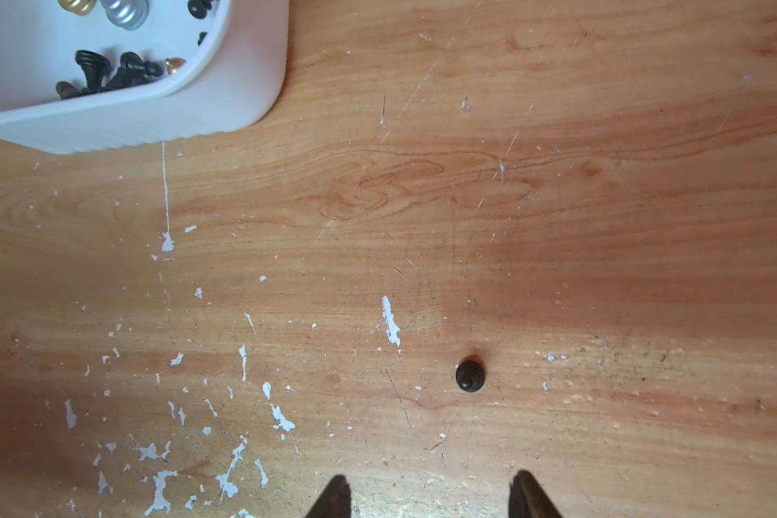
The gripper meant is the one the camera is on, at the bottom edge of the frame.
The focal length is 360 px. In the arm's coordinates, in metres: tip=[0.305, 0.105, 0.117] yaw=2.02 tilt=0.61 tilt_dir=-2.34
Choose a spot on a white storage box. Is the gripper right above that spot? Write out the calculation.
White storage box: pixel (8, 41)
Spot straight below the gripper: (480, 409)
Error right in the picture ~ -0.357 m
Error up in the picture ~ 0.243 m
Picture right, in the arm's axes = (cos(yaw), sin(yaw)) = (cos(2.02), sin(2.02)) = (-0.434, 0.901)
Picture up, in the arm's axes = (-sin(yaw), cos(yaw)) = (-0.901, -0.434)
Move = error right * picture right + error up * picture up = -0.357 * (-0.434, 0.901) + 0.243 * (-0.901, -0.434) = (-0.064, -0.427) m
Goal = tip + move = (0.305, 0.105) + (-0.064, -0.427) = (0.241, -0.322) m
Length of the move = sqrt((-0.064)**2 + (-0.427)**2) = 0.432 m
Lined up (within 0.02 m)? 0.432 >= 0.02, so no
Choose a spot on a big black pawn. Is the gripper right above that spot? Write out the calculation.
Big black pawn: pixel (200, 4)
Spot straight below the gripper: (480, 409)
Error right in the picture ~ -0.185 m
Error up in the picture ~ 0.245 m
Picture right, in the arm's axes = (cos(yaw), sin(yaw)) = (cos(2.02), sin(2.02)) = (-0.434, 0.901)
Picture up, in the arm's axes = (-sin(yaw), cos(yaw)) = (-0.901, -0.434)
Move = error right * picture right + error up * picture up = -0.185 * (-0.434, 0.901) + 0.245 * (-0.901, -0.434) = (-0.140, -0.273) m
Goal = tip + move = (0.305, 0.105) + (-0.140, -0.273) = (0.165, -0.168) m
Length of the move = sqrt((-0.140)**2 + (-0.273)**2) = 0.307 m
Lined up (within 0.02 m)? 0.307 >= 0.02, so no
